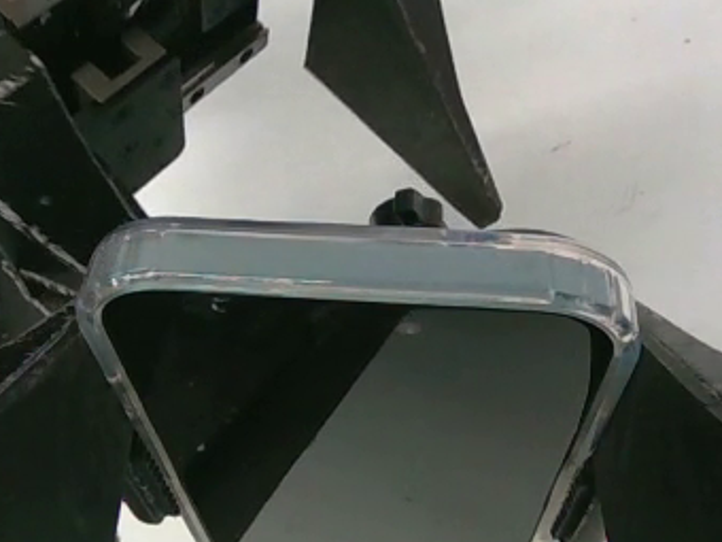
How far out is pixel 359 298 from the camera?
0.10 metres

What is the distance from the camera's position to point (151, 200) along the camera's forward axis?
0.39 metres

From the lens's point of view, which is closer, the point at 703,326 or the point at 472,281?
the point at 472,281

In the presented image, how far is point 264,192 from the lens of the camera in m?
0.39

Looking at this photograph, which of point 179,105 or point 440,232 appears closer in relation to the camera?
point 440,232

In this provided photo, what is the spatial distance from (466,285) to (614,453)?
3.9 cm

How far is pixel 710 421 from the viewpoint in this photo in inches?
3.44

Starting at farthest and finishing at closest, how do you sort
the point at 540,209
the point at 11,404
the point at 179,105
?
the point at 540,209
the point at 179,105
the point at 11,404

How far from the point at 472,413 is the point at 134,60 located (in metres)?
0.12

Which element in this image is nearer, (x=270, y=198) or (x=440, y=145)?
(x=440, y=145)

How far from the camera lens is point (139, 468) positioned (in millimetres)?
139

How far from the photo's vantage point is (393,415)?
4.97 inches

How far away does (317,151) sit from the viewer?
39.0 centimetres

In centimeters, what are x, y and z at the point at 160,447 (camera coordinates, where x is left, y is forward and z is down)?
(3.2, 13.7, 2.8)

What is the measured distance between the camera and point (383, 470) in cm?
14.1

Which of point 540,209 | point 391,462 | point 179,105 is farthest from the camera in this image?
point 540,209

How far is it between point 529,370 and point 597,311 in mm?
14

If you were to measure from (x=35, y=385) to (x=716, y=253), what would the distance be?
1.057 ft

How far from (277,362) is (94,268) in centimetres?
2.8

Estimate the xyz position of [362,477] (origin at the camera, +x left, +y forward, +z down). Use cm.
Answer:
(0.0, 14.3, 3.4)

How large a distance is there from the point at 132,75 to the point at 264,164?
0.660 feet

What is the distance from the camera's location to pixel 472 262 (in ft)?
0.34

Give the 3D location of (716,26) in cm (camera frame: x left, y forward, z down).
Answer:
(-17.3, 39.3, -11.9)
